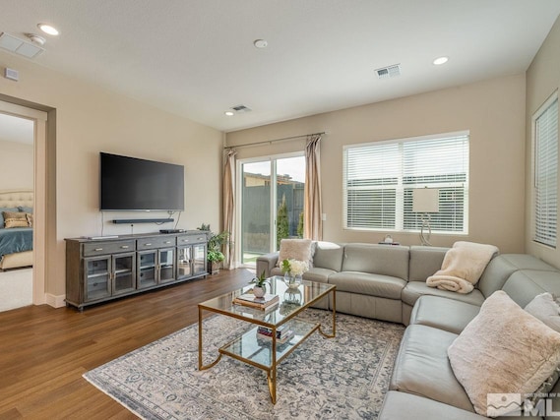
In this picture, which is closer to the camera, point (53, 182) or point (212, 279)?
point (53, 182)

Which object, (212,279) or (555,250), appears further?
(212,279)

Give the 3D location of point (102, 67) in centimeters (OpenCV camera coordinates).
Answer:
(-208, -167, 322)

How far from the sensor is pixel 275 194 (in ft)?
18.2

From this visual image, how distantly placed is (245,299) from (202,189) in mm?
3648

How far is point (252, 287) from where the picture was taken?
249 cm

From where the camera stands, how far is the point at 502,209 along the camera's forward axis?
3.67 meters

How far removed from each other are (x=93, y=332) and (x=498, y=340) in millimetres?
3238

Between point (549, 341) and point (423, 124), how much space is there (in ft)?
11.6

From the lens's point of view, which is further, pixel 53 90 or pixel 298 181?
pixel 298 181

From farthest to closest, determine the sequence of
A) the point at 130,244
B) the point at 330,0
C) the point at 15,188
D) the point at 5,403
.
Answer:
the point at 15,188
the point at 130,244
the point at 330,0
the point at 5,403

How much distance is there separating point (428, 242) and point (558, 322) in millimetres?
2888

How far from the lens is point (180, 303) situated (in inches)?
144

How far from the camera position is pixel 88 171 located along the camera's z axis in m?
3.70

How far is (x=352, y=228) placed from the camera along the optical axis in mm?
4617

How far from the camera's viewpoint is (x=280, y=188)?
5.50 meters

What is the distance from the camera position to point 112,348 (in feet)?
7.96

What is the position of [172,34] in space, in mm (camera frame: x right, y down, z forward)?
(-1022, -1661, 2630)

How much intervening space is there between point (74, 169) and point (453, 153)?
5.07 metres

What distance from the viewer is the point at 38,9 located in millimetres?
2239

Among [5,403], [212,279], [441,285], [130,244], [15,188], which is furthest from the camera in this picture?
[15,188]

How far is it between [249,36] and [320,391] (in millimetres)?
3034

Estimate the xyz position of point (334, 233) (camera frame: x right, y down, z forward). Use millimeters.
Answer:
(891, 394, 4753)
